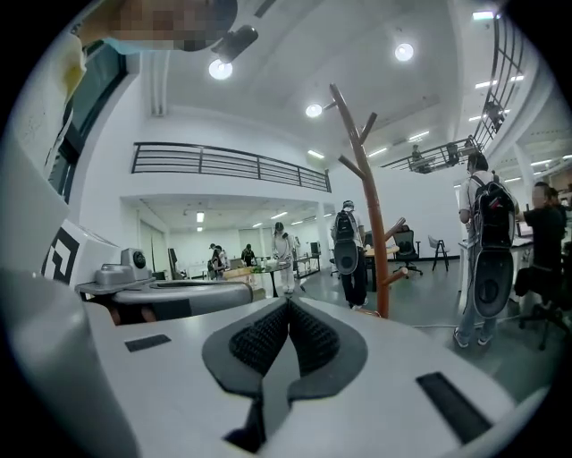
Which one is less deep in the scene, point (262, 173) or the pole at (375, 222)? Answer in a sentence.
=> Of the two, point (262, 173) and the pole at (375, 222), the one nearest the camera is the pole at (375, 222).
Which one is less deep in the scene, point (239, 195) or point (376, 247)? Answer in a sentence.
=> Of the two, point (239, 195) and point (376, 247), the one nearest the camera is point (376, 247).
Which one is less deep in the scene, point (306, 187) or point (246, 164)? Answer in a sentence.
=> Of the two, point (306, 187) and point (246, 164), the one nearest the camera is point (246, 164).
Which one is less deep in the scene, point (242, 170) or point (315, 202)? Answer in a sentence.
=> Of the two, point (242, 170) and point (315, 202), the one nearest the camera is point (242, 170).
